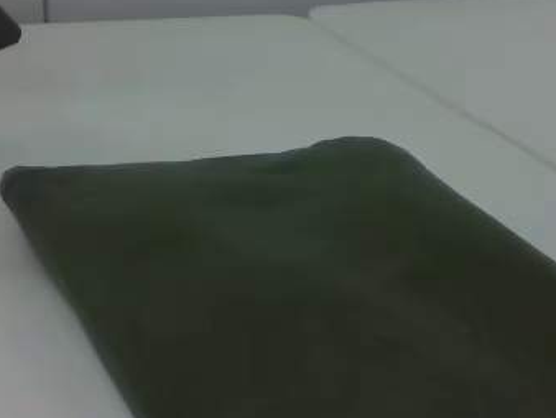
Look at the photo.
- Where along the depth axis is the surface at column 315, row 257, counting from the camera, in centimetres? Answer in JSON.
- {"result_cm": 45.4}
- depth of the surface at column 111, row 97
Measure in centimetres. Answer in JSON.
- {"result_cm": 63.3}
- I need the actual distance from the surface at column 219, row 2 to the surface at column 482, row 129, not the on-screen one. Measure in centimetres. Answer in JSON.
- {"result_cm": 31.9}
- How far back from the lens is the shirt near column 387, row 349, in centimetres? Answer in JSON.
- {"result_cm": 39.7}
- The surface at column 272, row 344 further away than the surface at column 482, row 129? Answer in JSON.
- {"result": false}
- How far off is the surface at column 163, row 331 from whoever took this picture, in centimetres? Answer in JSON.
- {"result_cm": 39.1}
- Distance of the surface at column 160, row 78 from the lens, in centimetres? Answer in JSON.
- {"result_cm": 67.2}
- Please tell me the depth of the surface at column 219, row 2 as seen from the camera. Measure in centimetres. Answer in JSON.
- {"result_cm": 86.3}
